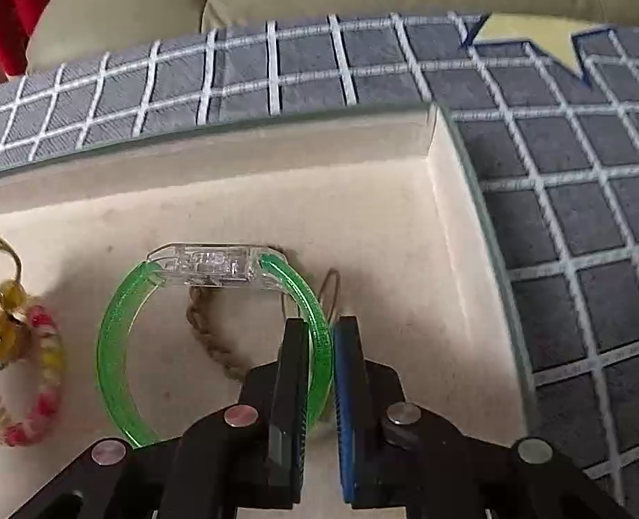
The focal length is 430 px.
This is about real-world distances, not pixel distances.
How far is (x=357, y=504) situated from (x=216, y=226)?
0.132 m

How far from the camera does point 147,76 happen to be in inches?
9.20

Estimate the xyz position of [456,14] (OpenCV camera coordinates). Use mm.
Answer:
(90, -157, 235)

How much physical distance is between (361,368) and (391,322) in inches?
2.34

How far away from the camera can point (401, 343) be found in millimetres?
151

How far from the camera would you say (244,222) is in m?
0.177

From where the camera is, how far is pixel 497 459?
73 mm

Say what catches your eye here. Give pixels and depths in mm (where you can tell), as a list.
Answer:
- clear clasp (218, 265)
- pink-and-yellow coil bracelet (50, 362)
- cream tray (440, 195): 172 mm
- brown braided bracelet (207, 341)

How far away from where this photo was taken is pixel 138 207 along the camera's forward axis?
18.4 centimetres

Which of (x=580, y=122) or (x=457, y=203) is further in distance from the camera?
(x=580, y=122)

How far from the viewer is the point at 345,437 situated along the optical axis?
79 mm

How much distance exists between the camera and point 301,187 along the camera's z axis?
0.597 ft

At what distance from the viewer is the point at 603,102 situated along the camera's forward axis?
0.196 metres

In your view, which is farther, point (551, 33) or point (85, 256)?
point (551, 33)

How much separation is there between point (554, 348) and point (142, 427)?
0.499ft

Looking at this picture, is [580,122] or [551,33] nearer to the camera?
[580,122]

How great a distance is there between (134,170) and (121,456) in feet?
0.460

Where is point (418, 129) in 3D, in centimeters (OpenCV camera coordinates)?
(4.0, -5.2, 16.6)
